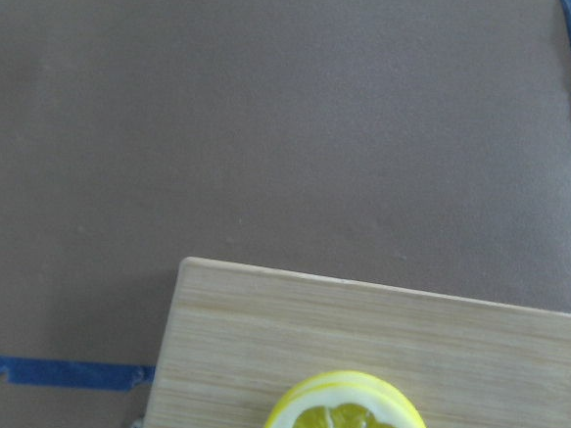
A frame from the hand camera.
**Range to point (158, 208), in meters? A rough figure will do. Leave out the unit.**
0.20

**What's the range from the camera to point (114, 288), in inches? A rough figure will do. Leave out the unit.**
8

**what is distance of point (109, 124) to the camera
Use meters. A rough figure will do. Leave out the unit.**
0.22

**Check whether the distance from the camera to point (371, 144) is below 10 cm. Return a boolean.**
False

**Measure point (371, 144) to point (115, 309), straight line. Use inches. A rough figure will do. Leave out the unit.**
5

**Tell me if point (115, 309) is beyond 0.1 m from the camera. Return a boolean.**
True

